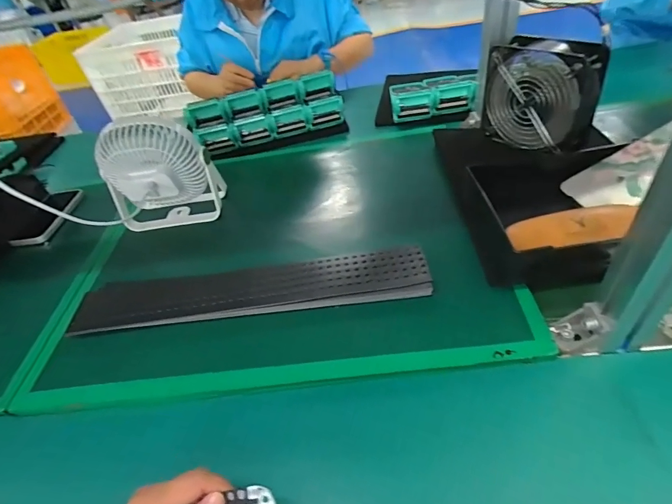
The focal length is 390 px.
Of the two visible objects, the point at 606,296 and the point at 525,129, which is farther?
the point at 525,129

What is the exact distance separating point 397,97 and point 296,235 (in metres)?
0.50

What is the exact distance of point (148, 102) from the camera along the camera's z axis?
1.47m

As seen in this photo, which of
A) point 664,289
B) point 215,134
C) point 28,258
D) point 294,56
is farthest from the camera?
point 294,56

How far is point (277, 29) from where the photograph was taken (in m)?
0.90

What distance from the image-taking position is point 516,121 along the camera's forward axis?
1.902 feet

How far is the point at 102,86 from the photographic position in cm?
131.9

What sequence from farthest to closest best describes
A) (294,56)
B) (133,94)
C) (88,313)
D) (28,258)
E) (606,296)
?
(133,94)
(294,56)
(28,258)
(88,313)
(606,296)

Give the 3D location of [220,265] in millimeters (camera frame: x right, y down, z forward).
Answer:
(-270, 31, 904)

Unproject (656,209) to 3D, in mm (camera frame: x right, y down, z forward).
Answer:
(241, -32, 291)

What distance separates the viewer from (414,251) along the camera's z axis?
49.0 centimetres

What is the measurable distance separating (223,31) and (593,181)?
0.81m

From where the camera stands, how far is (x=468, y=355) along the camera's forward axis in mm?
402

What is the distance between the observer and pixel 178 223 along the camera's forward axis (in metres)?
0.62

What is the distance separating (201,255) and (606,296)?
2.347 feet

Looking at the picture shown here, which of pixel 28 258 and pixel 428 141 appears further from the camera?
pixel 428 141

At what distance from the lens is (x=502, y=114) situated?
1.958 feet

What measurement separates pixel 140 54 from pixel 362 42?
785 millimetres

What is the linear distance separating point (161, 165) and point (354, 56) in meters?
0.69

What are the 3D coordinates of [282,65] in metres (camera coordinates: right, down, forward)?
(-0.125, -0.435, 0.905)

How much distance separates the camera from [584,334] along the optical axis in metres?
0.40

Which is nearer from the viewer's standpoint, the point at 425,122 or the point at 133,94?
the point at 425,122

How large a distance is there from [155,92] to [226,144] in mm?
940
